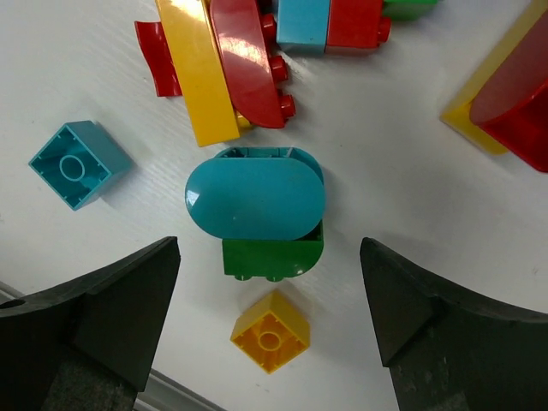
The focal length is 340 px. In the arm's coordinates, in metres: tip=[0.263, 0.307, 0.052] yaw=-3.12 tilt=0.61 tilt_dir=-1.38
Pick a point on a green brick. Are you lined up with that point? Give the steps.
Green brick: at (272, 256)
Spot straight below the gripper: (269, 242)
Error right in the picture ≈ 0.001 m
Error up in the picture ≈ -0.008 m
Picture right, in the arm's axes = (cos(yaw), sin(yaw)) = (cos(-3.12), sin(-3.12)) = (-1.000, -0.022)
Picture up, in the arm's axes = (-sin(yaw), cos(yaw)) = (0.022, -1.000)
Move = error right × picture right + error up × picture up = 0.001 × (-1.000, -0.022) + (-0.008) × (0.022, -1.000) = (-0.001, 0.008) m
Goal = tip + move = (0.263, 0.307) + (-0.001, 0.008) = (0.262, 0.315) m
Distance to move = √((-0.001)² + 0.008²) = 0.008 m
Lined up (within 0.02 m)? 0.008 < 0.02, so yes
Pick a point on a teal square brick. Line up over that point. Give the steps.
Teal square brick: at (79, 163)
Spot straight below the gripper: (269, 242)
Error right in the picture ≈ -0.098 m
Error up in the picture ≈ 0.032 m
Picture right, in the arm's axes = (cos(yaw), sin(yaw)) = (cos(-3.12), sin(-3.12)) = (-1.000, -0.022)
Picture up, in the arm's axes = (-sin(yaw), cos(yaw)) = (0.022, -1.000)
Move = error right × picture right + error up × picture up = -0.098 × (-1.000, -0.022) + 0.032 × (0.022, -1.000) = (0.099, -0.030) m
Goal = tip + move = (0.263, 0.307) + (0.099, -0.030) = (0.362, 0.277) m
Distance to move = √(0.099² + (-0.030)²) = 0.103 m
Lined up before moving (within 0.02 m)? 0.103 ≥ 0.02, so no
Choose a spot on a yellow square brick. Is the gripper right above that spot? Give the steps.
Yellow square brick: at (271, 330)
Spot straight below the gripper: (269, 242)
Error right in the picture ≈ -0.002 m
Error up in the picture ≈ -0.057 m
Picture right, in the arm's axes = (cos(yaw), sin(yaw)) = (cos(-3.12), sin(-3.12)) = (-1.000, -0.022)
Picture up, in the arm's axes = (-sin(yaw), cos(yaw)) = (0.022, -1.000)
Move = error right × picture right + error up × picture up = -0.002 × (-1.000, -0.022) + (-0.057) × (0.022, -1.000) = (0.001, 0.057) m
Goal = tip + move = (0.263, 0.307) + (0.001, 0.057) = (0.264, 0.364) m
Distance to move = √(0.001² + 0.057²) = 0.057 m
Lined up (within 0.02 m)? 0.057 ≥ 0.02, so no
